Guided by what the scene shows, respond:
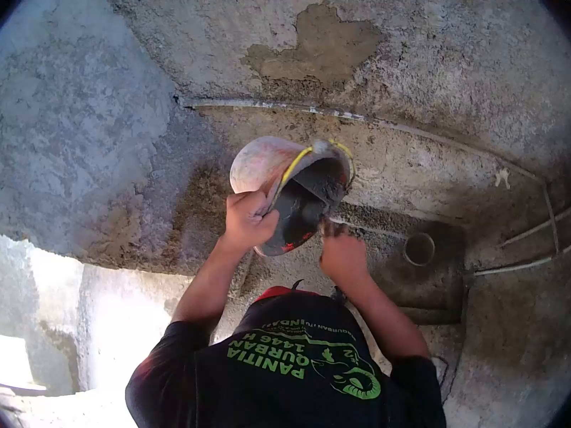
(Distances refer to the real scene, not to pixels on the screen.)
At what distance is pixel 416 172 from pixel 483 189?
1.445 ft

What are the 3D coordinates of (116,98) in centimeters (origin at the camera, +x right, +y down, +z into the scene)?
(-57.7, -40.5, 51.0)

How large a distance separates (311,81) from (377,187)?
31.36 inches

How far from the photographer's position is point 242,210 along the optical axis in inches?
13.51

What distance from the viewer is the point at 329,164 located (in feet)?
1.728

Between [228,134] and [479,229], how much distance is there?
5.977 ft

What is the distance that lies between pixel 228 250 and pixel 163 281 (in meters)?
1.672

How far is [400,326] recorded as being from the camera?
34.6 cm

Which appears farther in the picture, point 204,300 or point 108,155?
point 108,155

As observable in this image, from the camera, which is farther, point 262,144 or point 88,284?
point 88,284

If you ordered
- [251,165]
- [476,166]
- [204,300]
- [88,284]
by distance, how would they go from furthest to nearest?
[88,284] → [476,166] → [251,165] → [204,300]

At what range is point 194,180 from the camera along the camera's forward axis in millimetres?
1078

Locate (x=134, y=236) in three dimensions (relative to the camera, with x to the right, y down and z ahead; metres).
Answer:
(-0.607, 0.088, 0.733)

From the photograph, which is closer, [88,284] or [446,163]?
[446,163]

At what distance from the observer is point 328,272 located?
0.428m

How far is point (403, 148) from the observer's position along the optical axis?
2.732ft

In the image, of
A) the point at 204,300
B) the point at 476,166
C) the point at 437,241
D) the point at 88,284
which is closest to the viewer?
the point at 204,300

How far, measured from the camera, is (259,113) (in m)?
0.908

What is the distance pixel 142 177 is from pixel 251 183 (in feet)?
1.918

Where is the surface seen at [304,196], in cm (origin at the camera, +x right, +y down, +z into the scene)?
(5.5, -5.0, 62.5)

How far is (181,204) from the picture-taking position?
3.318 ft

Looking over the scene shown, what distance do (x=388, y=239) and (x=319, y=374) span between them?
4.653 feet

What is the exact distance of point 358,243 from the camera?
1.363ft
